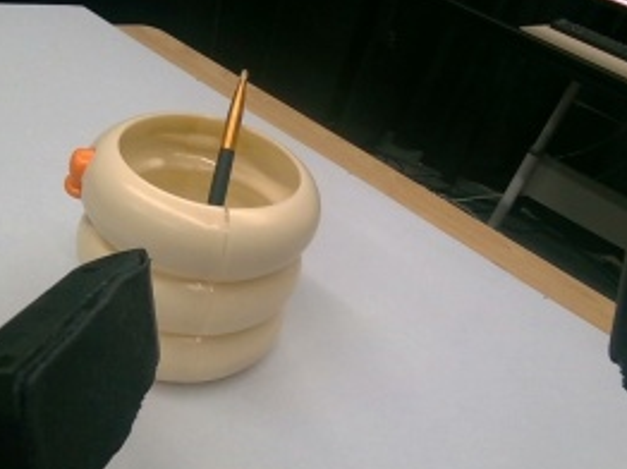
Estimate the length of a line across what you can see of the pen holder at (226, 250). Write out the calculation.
True size ≈ 12.2 cm
Edge pixels: (131, 121), (275, 338)
Size in the image = √((275 − 131)² + (338 − 121)²) = 260 px
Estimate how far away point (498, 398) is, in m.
0.310
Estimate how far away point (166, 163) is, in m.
0.263
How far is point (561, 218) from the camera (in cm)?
207.9
